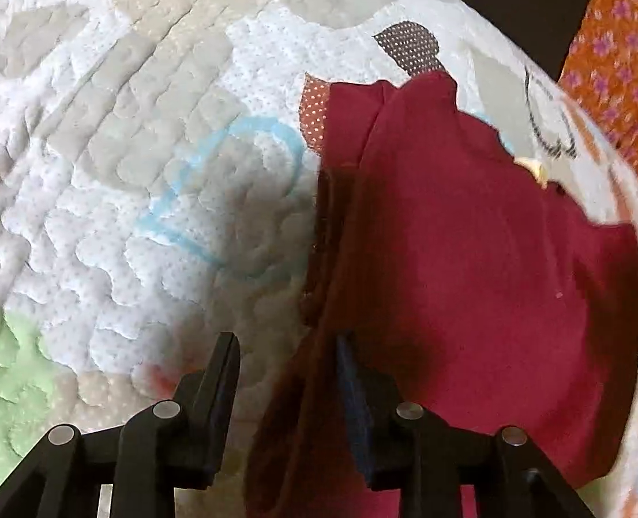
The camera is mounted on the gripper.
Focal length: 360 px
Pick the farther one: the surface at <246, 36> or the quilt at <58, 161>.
I think the surface at <246, 36>.

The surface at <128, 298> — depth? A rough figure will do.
138 mm from the camera.

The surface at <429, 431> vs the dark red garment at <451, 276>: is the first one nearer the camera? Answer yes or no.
yes

